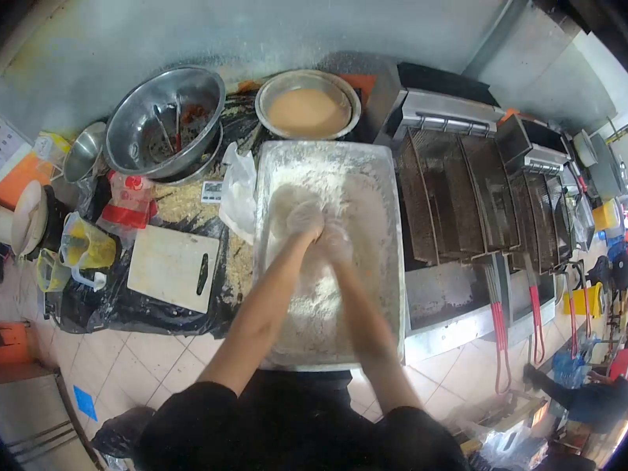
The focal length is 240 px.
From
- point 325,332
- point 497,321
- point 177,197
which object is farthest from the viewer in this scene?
point 177,197

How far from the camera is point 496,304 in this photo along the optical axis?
361mm

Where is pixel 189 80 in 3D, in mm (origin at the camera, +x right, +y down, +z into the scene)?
(-375, -469, 549)

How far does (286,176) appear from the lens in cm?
66.1

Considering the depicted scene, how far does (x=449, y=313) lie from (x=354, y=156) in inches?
21.92

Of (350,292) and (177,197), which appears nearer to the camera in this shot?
(350,292)

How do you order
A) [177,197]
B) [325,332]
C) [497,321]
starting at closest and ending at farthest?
1. [497,321]
2. [325,332]
3. [177,197]

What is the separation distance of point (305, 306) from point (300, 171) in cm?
36.5

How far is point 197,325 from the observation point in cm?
58.6

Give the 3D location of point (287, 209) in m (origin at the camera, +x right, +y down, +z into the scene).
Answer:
(-0.073, -0.070, 0.663)

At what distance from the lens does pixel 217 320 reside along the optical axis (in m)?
0.59

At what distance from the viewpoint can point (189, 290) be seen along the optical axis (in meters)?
0.60

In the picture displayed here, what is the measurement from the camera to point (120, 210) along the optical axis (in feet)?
1.90

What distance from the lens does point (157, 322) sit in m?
0.57

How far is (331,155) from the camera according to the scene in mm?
606

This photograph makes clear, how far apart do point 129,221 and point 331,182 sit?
0.63 meters

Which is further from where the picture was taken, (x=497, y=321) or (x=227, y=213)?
(x=227, y=213)

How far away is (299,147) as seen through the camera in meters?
0.57

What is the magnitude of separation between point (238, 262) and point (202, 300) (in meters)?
0.15

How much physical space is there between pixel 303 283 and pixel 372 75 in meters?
0.76

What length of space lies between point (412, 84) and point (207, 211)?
25.56 inches

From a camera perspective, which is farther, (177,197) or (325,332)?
(177,197)

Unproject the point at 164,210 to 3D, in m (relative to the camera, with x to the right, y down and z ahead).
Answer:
(-0.462, -0.078, 0.642)
